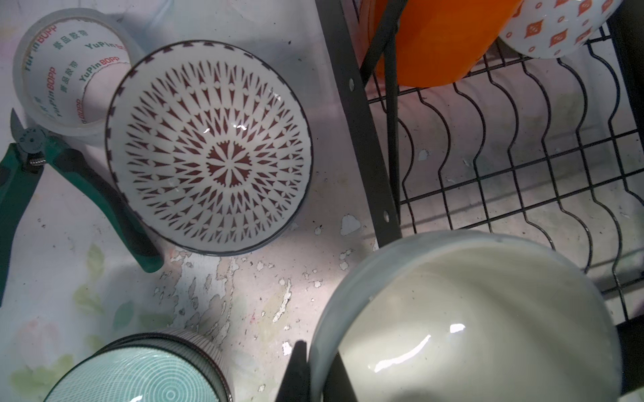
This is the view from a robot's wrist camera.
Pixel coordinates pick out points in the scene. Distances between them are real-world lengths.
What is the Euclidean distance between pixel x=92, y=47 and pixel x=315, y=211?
9.3 inches
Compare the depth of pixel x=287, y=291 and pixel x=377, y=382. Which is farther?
pixel x=287, y=291
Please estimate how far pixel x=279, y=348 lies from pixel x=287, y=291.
2.0 inches
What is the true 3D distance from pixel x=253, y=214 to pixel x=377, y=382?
5.0 inches
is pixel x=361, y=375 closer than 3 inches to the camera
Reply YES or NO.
NO
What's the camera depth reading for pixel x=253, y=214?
6.7 inches
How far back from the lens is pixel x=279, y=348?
8.5 inches
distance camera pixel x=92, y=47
7.7 inches
